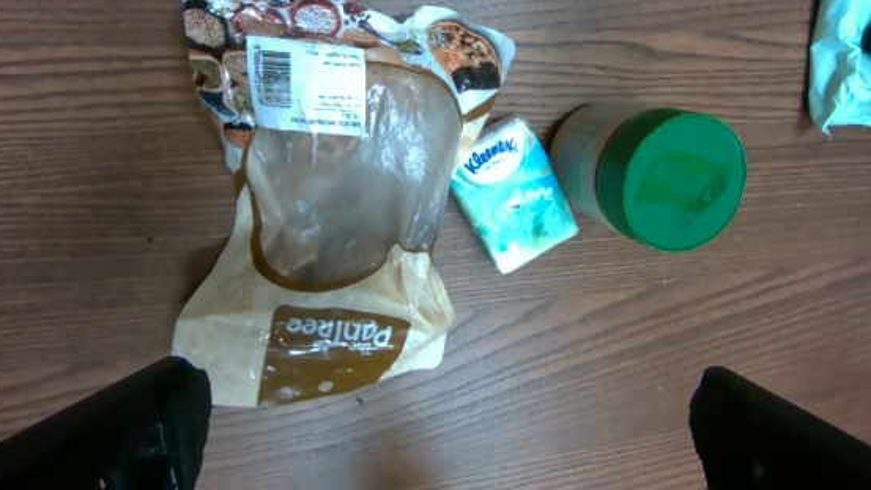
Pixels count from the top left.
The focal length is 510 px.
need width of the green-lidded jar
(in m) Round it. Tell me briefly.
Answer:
The true width of the green-lidded jar is 0.06 metres.
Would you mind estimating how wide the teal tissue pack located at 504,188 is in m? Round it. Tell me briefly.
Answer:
In reality, the teal tissue pack located at 504,188 is 0.05 metres wide.
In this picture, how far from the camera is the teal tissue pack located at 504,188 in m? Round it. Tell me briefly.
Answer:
The teal tissue pack located at 504,188 sits 0.28 metres from the camera.
